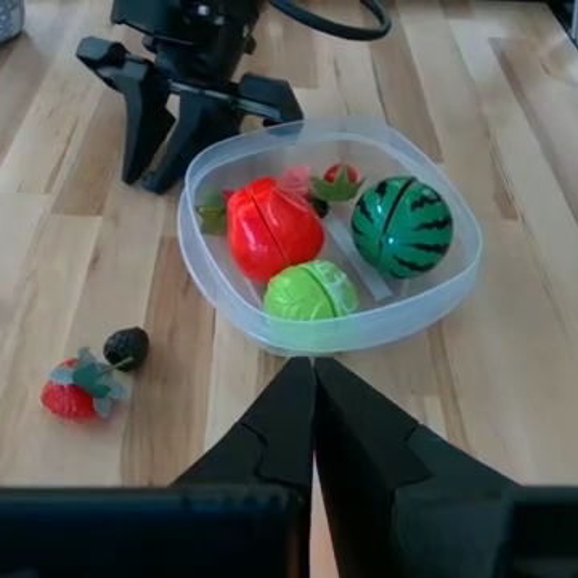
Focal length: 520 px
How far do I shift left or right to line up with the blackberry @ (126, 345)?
left: 9.4 cm

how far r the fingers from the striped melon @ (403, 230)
approximately 20.9 cm

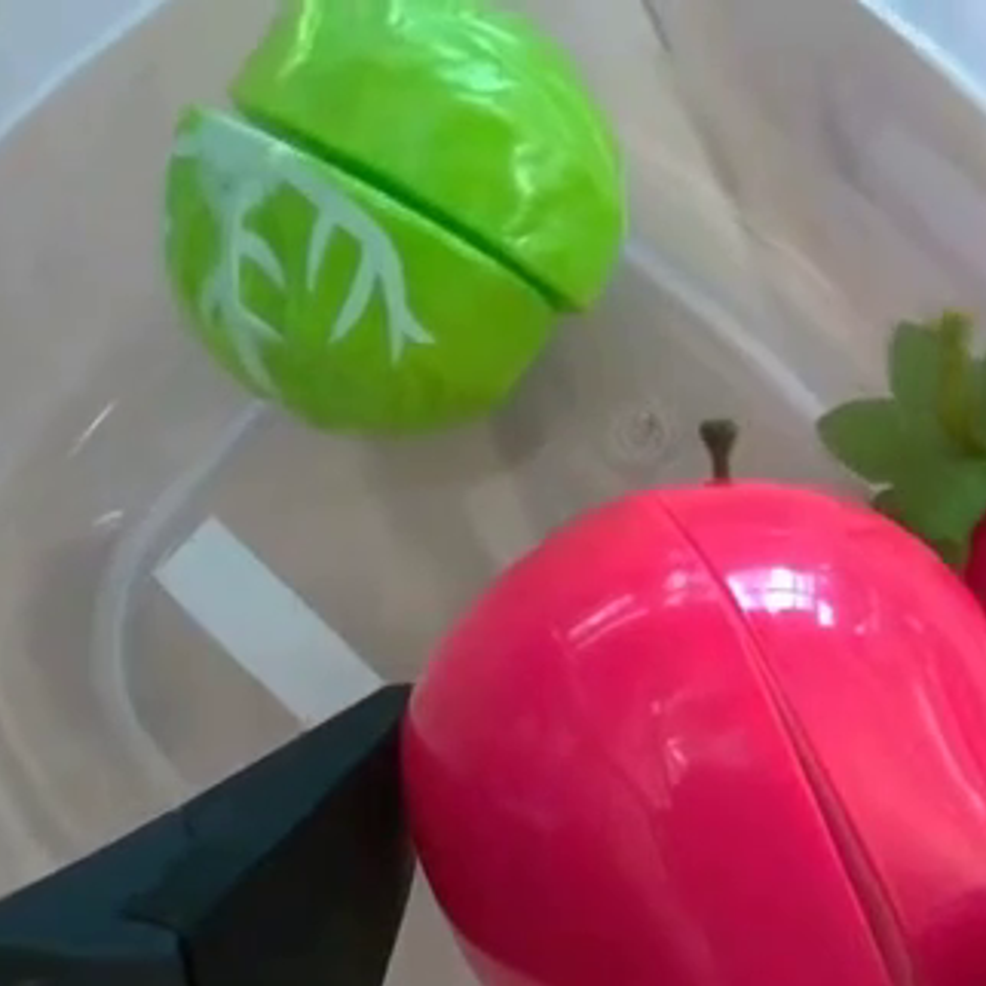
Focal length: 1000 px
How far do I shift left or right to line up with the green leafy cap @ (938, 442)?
right: 3.0 cm

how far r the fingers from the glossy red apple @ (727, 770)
approximately 3.8 cm

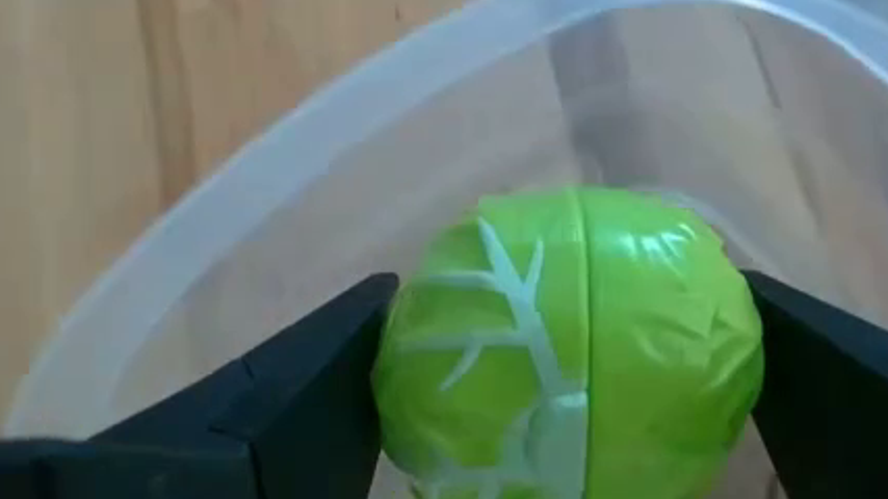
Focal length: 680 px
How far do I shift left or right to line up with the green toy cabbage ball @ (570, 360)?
left: 0.4 cm

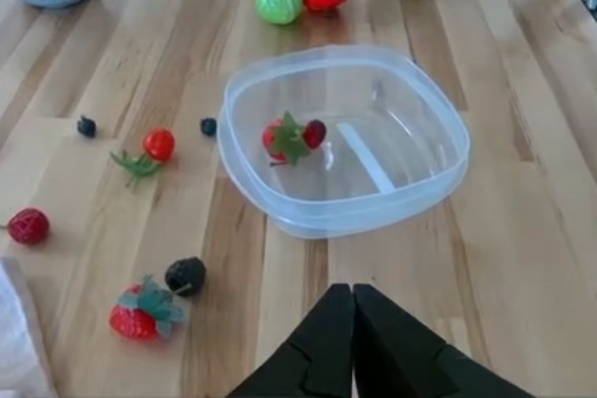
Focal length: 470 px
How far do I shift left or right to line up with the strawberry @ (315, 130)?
left: 1.3 cm

